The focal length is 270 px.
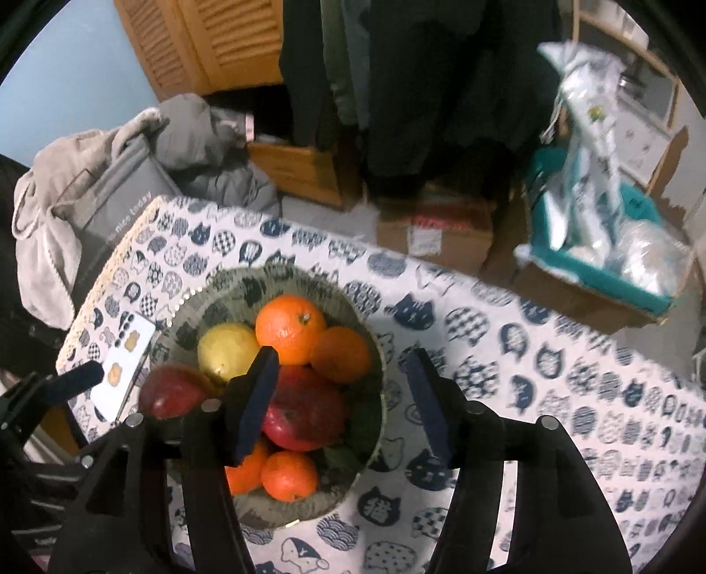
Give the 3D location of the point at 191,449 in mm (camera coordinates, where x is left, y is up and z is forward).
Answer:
(40, -43, 55)

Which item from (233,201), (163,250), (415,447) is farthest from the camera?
(233,201)

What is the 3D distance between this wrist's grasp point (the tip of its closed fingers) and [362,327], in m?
0.084

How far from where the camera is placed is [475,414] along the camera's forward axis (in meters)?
0.070

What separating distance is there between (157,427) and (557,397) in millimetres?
299

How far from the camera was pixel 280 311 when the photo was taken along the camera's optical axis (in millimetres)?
217

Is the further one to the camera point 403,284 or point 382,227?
point 382,227

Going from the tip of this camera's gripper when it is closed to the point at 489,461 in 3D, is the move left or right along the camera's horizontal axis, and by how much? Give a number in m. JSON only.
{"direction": "right", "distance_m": 0.037}

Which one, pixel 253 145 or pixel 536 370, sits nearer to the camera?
pixel 536 370

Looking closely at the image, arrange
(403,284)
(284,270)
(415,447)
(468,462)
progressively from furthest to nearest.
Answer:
(284,270), (403,284), (415,447), (468,462)

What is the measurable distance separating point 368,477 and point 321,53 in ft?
1.831

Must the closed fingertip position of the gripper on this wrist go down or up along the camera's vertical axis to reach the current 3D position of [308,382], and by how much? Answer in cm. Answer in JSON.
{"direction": "down", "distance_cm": 3.5}

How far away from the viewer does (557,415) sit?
176 mm

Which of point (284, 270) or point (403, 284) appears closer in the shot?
point (403, 284)

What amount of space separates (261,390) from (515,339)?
0.717ft

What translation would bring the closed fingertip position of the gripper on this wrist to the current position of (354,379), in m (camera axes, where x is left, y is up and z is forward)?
(-0.009, -0.034, 0.070)

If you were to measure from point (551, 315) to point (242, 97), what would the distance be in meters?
0.968

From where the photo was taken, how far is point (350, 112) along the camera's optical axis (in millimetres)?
405

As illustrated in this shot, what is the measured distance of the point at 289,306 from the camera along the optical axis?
0.221 m

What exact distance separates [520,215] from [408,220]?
11.27 inches

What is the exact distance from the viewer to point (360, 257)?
28.4cm

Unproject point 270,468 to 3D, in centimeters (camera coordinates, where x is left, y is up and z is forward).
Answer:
(5.3, -13.7, 16.6)

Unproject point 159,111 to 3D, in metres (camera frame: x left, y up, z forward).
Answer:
(0.449, 0.431, 0.454)

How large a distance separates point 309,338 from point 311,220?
2.206ft

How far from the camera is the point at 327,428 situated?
18.4 centimetres

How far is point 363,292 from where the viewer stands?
272 millimetres

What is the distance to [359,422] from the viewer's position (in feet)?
0.665
